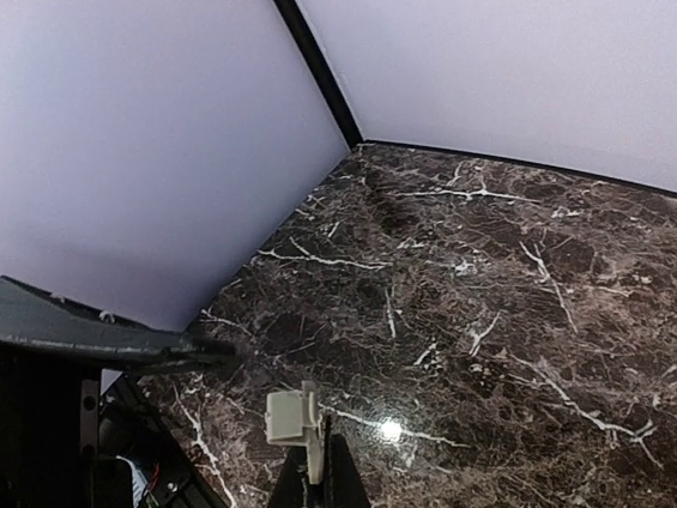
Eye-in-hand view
1. Which is nearer in depth, pixel (616, 453) or pixel (656, 118)?
Pixel (616, 453)
2. Would you say pixel (487, 312) lies more than 1000 millimetres from where the camera is?
No
3. From the camera, how far is pixel (453, 110)?
About 723 millimetres
4. Estimate the real-world distance between pixel (453, 110) and pixel (461, 246).
About 285 millimetres
5. Give me the range from the camera to pixel (158, 349).
About 87 millimetres
6. Tell me which of pixel (461, 246) and pixel (332, 20) sits nearer to the lens.
Pixel (461, 246)
7. Estimate the true distance between pixel (487, 312) and pixel (656, 118).
About 386 millimetres
